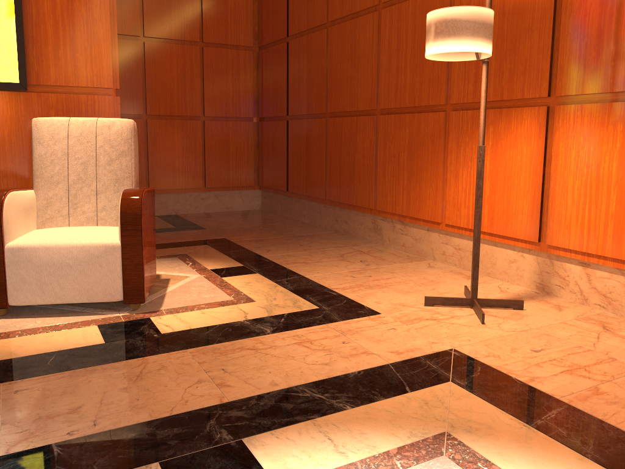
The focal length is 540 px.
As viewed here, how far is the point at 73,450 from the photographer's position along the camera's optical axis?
1496mm

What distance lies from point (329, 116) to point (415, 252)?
1.62 metres

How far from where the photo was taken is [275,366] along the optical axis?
2057mm

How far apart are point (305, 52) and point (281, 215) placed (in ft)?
5.88

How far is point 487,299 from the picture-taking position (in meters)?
2.77

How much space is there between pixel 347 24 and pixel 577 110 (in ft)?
7.73

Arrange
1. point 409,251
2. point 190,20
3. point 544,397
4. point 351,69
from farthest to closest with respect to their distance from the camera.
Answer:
point 190,20, point 351,69, point 409,251, point 544,397

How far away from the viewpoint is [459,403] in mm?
1779

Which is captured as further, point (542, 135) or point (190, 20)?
point (190, 20)

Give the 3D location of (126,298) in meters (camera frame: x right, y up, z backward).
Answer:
(-0.92, -0.42, -2.67)

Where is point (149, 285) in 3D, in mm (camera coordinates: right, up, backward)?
(-860, -382, -2849)

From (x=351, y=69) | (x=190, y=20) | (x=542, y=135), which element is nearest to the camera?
(x=542, y=135)

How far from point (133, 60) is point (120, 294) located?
3659 millimetres

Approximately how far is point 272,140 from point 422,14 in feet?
8.70

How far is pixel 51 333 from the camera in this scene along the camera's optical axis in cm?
239

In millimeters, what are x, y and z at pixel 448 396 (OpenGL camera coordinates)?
(459, -621, -1830)

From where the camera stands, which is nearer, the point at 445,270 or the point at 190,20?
the point at 445,270

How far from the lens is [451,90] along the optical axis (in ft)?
11.6

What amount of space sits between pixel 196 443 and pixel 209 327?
0.95 meters

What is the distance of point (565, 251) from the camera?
290 cm

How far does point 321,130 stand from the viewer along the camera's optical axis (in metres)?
5.06

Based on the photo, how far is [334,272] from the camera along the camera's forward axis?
11.5ft

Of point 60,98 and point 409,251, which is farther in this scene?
point 409,251
